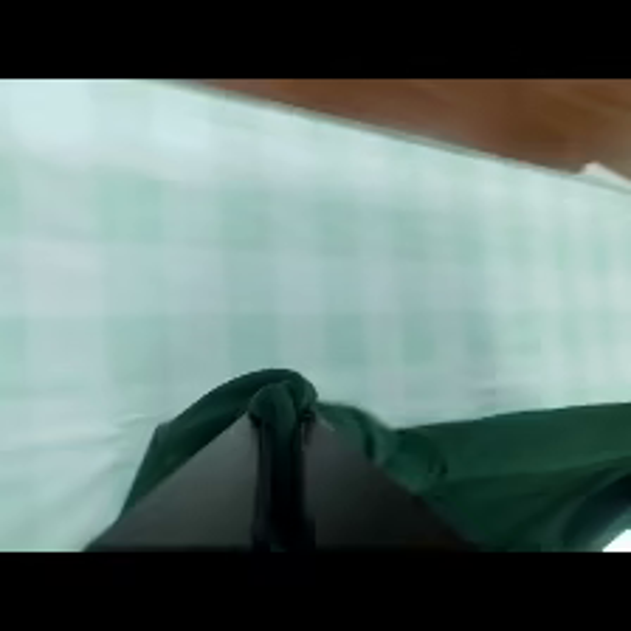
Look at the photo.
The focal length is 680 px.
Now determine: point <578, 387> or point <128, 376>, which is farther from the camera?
Point <578, 387> is the farther one.
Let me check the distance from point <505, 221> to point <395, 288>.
The distance is about 179 mm.
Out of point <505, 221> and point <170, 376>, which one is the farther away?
Point <505, 221> lies farther out.
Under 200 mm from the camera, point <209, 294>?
No.
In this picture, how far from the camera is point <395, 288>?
Depth: 527 mm.
